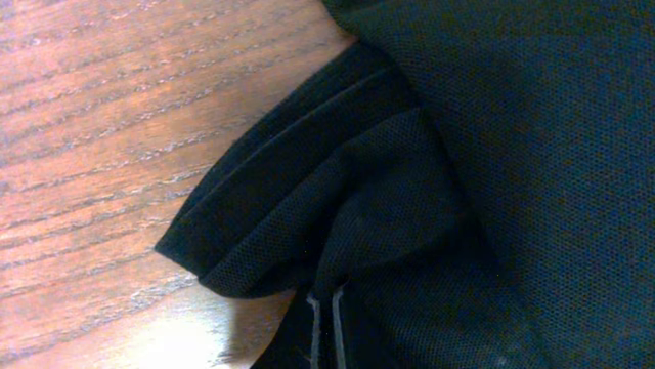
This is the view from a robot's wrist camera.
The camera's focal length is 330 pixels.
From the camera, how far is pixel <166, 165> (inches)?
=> Approximately 3.9 in.
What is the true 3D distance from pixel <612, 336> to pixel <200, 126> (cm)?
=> About 12.5 cm apart.
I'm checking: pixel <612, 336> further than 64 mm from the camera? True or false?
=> True.
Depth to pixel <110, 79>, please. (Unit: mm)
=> Pixel <110, 79> sits about 99 mm away.
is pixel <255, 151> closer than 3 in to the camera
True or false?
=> False.
